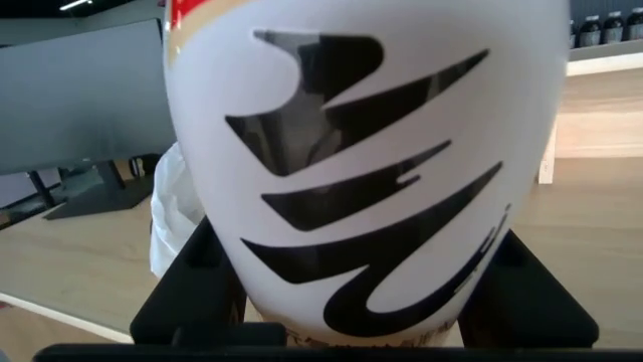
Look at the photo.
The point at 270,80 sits 4.7 cm from the camera.
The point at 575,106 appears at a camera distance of 51.0 cm.
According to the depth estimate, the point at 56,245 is 67.7 cm from the camera.
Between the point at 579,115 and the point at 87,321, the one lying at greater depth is the point at 579,115.
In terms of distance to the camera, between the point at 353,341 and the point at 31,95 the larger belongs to the point at 31,95.
